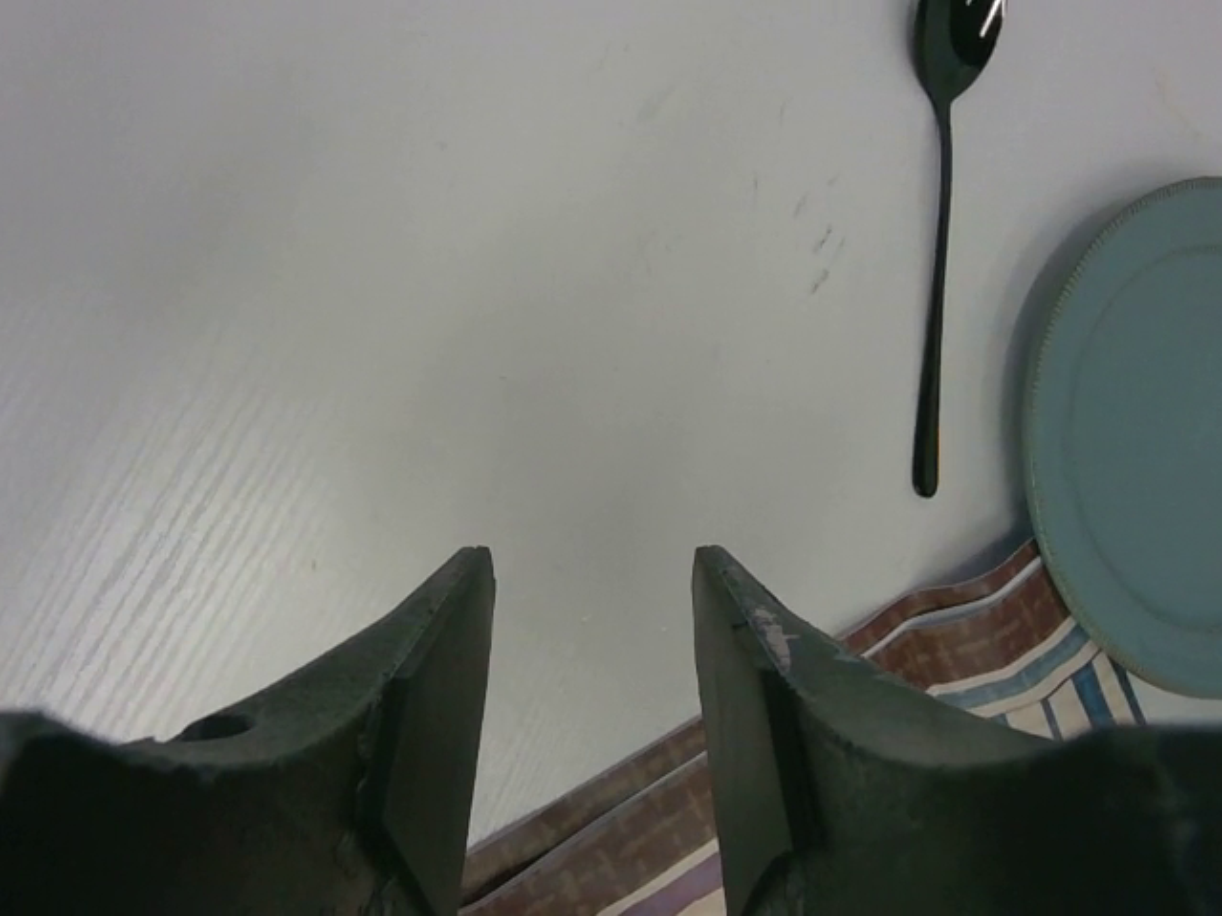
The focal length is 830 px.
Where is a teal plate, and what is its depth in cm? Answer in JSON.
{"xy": [1211, 410], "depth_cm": 36.1}
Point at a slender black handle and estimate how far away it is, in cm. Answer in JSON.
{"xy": [924, 467], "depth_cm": 32.0}
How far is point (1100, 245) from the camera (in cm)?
32.7
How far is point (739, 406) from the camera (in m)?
0.300
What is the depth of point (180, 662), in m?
0.245
